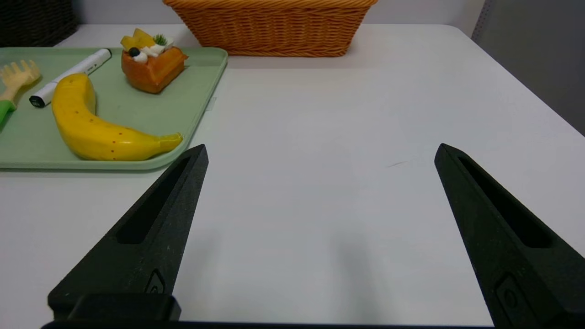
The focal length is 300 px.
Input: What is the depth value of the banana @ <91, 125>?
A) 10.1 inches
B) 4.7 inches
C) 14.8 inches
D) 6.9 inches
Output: A
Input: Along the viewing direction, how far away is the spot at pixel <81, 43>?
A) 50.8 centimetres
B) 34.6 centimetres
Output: A
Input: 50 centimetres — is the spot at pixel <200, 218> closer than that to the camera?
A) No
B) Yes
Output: B
